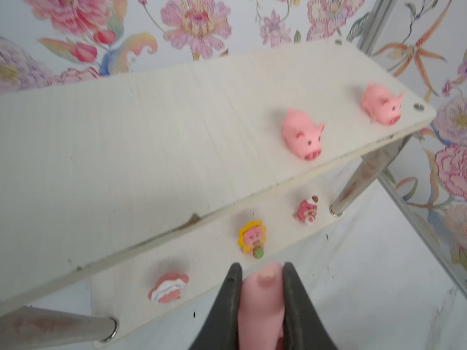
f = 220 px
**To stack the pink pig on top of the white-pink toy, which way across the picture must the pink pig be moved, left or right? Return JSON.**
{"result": "left"}

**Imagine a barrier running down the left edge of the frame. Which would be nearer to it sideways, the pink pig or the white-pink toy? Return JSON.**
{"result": "the white-pink toy"}

